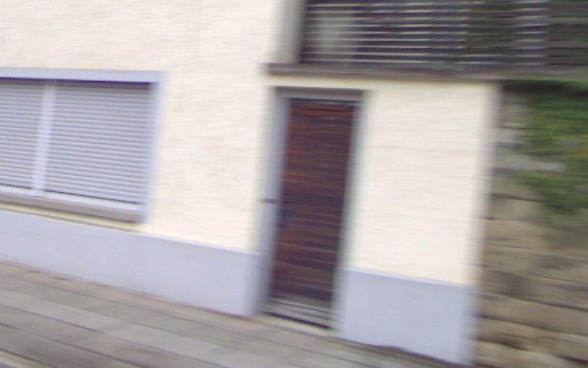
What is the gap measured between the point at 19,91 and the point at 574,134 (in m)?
6.29

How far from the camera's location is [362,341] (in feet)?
23.4

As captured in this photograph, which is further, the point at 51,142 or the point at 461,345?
the point at 51,142

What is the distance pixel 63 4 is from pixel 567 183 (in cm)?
583

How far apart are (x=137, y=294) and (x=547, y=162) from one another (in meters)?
4.24

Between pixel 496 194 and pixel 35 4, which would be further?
pixel 35 4

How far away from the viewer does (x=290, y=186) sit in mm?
7767

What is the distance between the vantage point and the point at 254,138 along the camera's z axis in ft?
25.3

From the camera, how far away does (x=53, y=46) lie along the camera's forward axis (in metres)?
8.73

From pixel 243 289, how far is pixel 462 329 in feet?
6.89

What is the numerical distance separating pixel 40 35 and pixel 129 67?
4.77ft

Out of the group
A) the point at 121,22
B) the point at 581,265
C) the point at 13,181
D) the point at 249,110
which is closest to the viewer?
the point at 581,265

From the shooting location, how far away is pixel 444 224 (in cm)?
705

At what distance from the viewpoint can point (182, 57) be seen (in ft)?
26.5

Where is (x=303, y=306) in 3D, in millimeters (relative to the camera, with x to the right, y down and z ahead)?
(65, 1208, 7704)

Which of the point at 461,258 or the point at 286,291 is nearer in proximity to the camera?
the point at 461,258

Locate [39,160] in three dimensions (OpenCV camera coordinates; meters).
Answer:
(-3.19, -0.29, 8.87)

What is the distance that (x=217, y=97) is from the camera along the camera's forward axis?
7880 mm

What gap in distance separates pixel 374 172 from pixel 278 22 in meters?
1.79

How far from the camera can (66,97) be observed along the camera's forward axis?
28.9 ft

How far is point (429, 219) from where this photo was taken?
7095mm

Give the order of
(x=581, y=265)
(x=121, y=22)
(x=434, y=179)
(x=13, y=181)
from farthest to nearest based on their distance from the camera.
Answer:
1. (x=13, y=181)
2. (x=121, y=22)
3. (x=434, y=179)
4. (x=581, y=265)

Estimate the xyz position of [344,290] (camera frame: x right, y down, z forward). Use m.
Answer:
(0.44, 0.97, 7.22)
